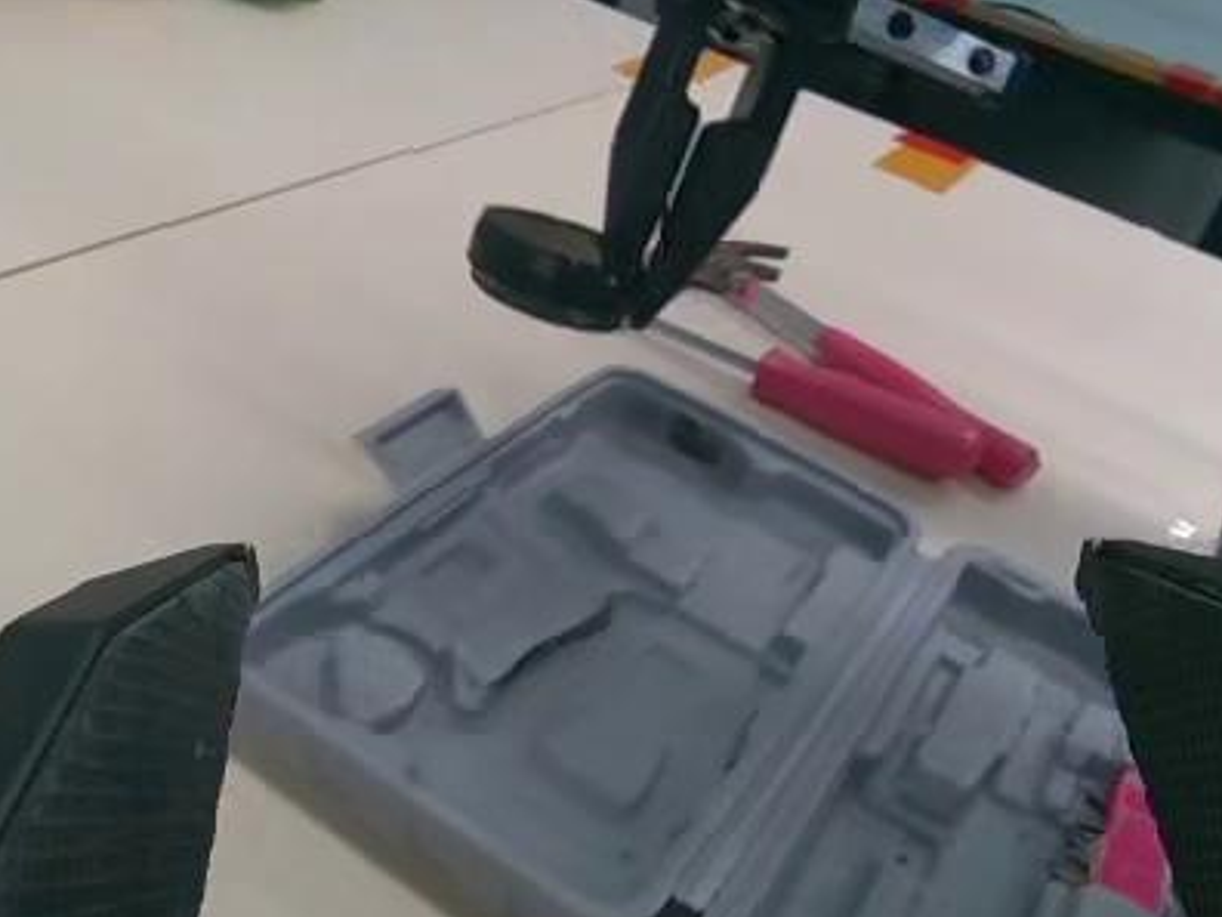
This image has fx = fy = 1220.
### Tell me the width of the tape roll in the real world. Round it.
The tape roll measures 1 inch across.

